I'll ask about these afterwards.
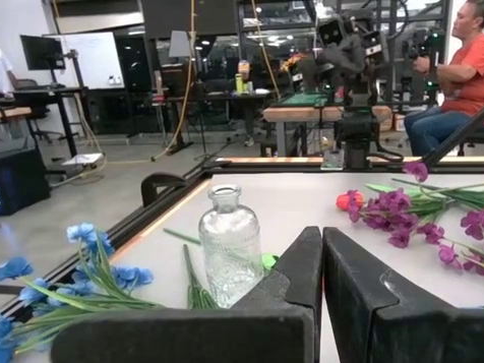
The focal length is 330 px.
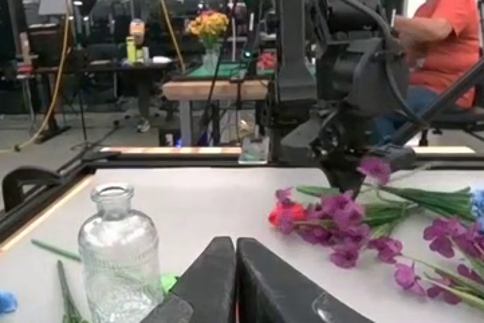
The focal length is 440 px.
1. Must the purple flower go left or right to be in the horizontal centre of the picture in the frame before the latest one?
Left.
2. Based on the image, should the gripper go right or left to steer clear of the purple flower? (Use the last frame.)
Left.
